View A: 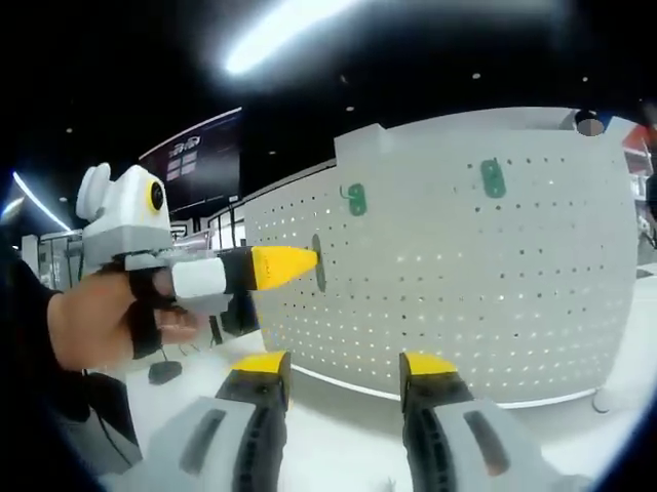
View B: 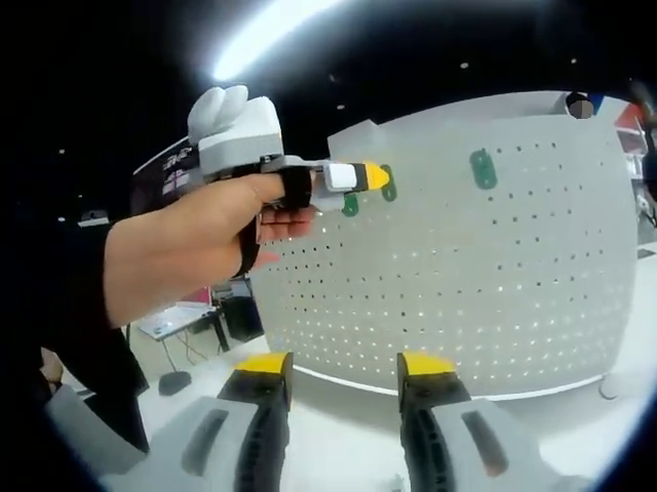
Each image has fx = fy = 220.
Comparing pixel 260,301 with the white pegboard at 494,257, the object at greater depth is pixel 260,301.
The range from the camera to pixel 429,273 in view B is 24.7 cm.
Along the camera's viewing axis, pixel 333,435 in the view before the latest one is 22.1 cm out.
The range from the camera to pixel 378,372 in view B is 30.9 cm.
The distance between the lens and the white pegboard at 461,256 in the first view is 22.5 cm.
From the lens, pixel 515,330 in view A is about 18.7 cm away.
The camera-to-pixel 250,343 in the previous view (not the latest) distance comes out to 54.9 cm.
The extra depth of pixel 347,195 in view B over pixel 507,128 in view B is 13.2 cm.
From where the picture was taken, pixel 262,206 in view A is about 41.5 cm away.
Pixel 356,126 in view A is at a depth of 272.2 cm.
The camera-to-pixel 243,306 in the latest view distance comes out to 244.1 cm.
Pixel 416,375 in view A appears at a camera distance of 7.4 cm.
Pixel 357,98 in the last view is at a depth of 224.3 cm.
